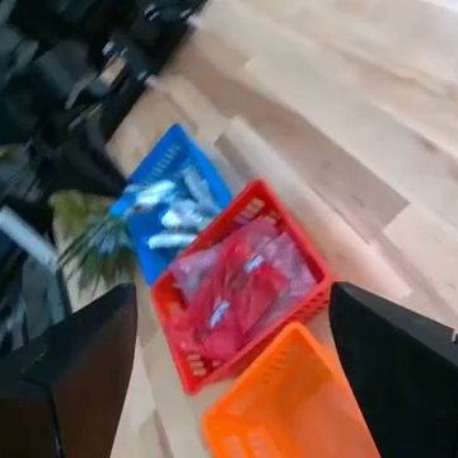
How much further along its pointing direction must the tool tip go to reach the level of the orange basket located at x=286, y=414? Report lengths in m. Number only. 0.154
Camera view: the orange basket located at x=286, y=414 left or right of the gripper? right
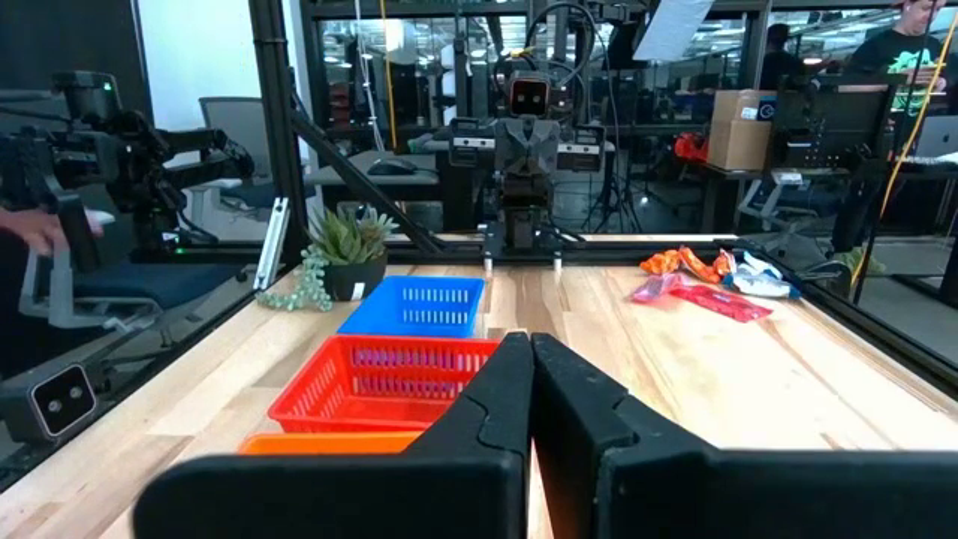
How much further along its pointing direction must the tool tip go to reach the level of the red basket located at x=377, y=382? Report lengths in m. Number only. 0.263
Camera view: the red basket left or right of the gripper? left
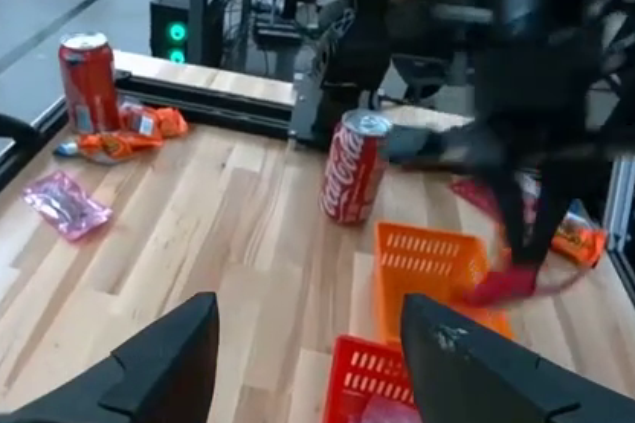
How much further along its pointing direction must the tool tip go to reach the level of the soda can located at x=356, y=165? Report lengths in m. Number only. 0.432
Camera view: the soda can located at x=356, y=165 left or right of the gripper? right
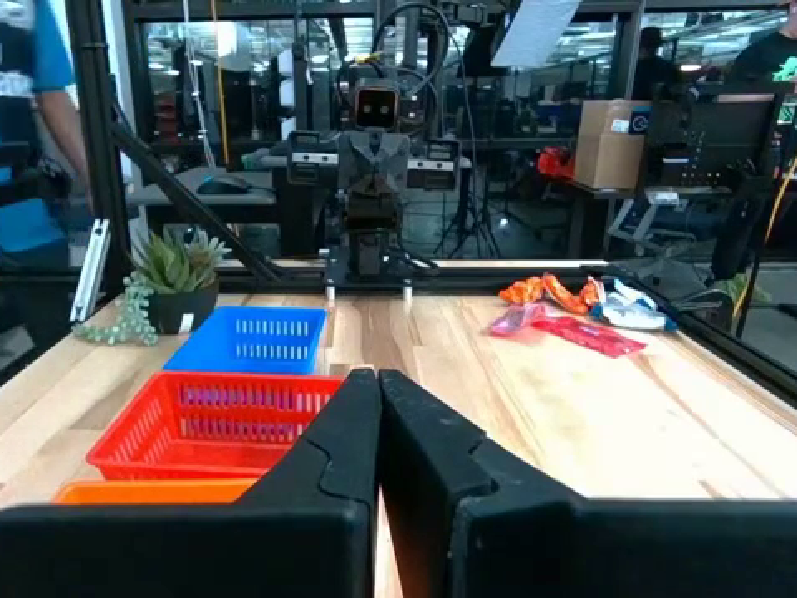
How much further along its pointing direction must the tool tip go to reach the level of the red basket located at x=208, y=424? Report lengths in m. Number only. 0.264
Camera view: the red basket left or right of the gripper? left
